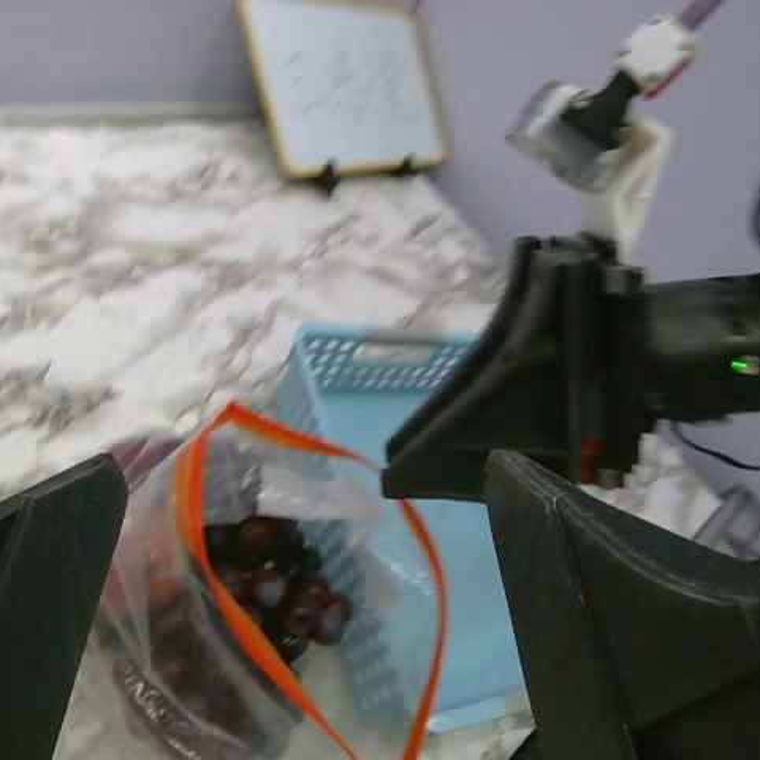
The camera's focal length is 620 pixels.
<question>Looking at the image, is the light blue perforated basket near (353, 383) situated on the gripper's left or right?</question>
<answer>right</answer>
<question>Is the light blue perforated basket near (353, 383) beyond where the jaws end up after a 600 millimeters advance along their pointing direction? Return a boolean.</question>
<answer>False</answer>
